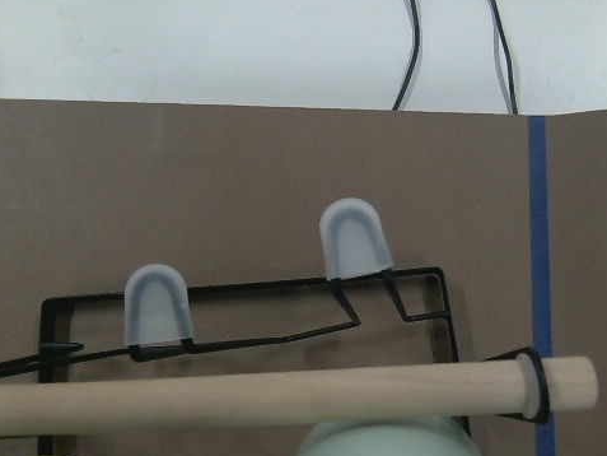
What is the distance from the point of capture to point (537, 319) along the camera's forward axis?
323mm

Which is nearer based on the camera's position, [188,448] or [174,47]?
[188,448]

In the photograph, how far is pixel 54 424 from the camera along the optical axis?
16.0 centimetres

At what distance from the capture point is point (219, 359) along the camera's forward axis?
33.6cm

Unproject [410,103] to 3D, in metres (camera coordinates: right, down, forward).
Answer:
(0.088, -0.102, 0.483)

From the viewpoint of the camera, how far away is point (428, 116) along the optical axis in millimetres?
359

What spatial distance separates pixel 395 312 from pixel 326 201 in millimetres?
77

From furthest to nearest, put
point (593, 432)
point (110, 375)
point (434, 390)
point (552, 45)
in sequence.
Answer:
point (552, 45) → point (110, 375) → point (593, 432) → point (434, 390)

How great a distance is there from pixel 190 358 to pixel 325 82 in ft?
0.855

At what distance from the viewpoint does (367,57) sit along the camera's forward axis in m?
0.494

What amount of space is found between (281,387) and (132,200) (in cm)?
24.3

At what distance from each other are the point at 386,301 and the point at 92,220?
0.603 ft

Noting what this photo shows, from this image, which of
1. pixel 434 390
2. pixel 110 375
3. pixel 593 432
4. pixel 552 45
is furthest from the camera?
pixel 552 45

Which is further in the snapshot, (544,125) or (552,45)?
(552,45)

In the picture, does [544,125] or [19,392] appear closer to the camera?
[19,392]

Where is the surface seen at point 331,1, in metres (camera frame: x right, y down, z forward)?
(0.024, -0.194, 0.510)

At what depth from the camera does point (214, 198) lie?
363 millimetres

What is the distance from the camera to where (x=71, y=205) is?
0.372 meters

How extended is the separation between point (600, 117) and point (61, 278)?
1.096 ft

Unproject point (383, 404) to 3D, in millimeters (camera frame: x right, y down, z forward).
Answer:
(21, 45, 150)

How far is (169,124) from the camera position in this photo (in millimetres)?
378

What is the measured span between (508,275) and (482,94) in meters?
0.202

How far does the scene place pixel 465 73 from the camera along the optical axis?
484 mm
